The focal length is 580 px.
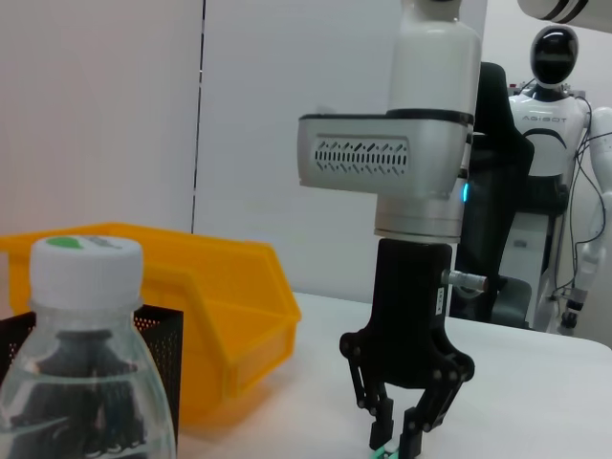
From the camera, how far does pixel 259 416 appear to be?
45.6 cm

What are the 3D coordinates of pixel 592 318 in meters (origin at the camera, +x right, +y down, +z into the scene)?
(1.248, 0.372, 2.508)

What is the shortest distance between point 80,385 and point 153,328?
147 millimetres

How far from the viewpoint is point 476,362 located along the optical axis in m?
0.61

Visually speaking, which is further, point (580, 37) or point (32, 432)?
point (580, 37)

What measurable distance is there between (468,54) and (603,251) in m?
1.96

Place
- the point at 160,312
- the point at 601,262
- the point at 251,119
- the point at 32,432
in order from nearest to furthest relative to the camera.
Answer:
1. the point at 32,432
2. the point at 160,312
3. the point at 251,119
4. the point at 601,262

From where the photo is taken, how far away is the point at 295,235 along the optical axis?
2.805 feet

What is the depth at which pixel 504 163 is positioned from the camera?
1496 millimetres

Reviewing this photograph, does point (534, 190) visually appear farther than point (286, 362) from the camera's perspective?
Yes

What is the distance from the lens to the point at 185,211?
2.858ft

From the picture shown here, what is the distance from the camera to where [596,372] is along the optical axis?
619 millimetres

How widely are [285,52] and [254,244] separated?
1.312 feet

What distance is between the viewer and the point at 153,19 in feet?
2.43

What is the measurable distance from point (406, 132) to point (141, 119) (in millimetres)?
494

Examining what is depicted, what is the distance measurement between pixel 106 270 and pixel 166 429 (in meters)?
0.06

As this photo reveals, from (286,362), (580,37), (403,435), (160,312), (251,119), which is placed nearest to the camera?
(160,312)

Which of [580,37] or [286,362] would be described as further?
[580,37]

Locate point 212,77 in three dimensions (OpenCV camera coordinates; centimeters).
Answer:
(-12.7, -22.6, 85.7)

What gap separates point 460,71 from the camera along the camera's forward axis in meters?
0.34

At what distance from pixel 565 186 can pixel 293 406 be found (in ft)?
6.58

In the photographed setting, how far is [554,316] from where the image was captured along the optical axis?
228.5 centimetres

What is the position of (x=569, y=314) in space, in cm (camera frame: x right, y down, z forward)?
(97.6, 29.8, 212.7)
